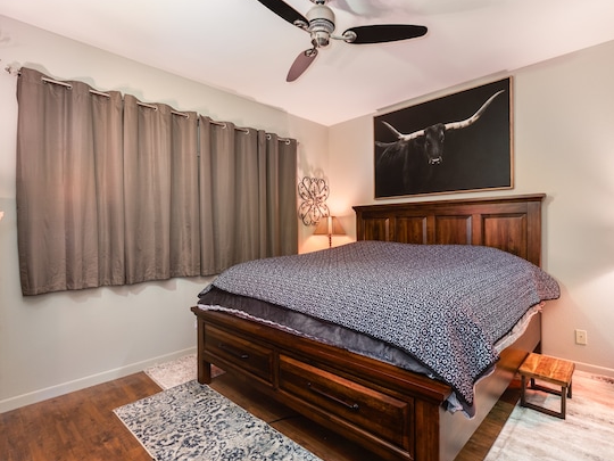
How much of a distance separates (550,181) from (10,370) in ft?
13.5

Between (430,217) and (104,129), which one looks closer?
(104,129)

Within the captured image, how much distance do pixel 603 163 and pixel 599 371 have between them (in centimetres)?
157

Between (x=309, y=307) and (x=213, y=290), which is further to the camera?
(x=213, y=290)

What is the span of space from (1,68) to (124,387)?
228 cm

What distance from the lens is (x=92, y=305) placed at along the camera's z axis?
2531 mm

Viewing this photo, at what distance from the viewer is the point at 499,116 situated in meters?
2.78

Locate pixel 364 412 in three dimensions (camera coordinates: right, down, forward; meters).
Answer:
(0.26, 0.79, 1.41)

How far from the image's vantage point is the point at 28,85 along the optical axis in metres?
2.20

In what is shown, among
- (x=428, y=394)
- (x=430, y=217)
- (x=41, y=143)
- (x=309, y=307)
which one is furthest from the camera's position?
(x=430, y=217)

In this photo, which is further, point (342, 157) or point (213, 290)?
point (342, 157)

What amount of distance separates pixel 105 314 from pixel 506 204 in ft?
11.1

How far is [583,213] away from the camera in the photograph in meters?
2.37

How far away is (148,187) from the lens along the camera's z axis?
2.71m

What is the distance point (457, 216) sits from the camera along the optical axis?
118 inches

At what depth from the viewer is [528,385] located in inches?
87.4

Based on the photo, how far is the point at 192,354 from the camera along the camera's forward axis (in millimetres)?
3041

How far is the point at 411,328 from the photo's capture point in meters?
1.28

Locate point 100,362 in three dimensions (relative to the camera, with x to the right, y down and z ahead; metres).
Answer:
(-1.54, 0.99, 2.55)

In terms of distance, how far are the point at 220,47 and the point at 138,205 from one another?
139 cm

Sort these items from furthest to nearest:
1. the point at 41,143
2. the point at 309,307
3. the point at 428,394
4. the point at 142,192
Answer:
1. the point at 142,192
2. the point at 41,143
3. the point at 309,307
4. the point at 428,394

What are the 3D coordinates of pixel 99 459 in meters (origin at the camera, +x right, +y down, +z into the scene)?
(-1.02, 1.13, 1.68)

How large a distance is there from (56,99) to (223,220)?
4.81 ft
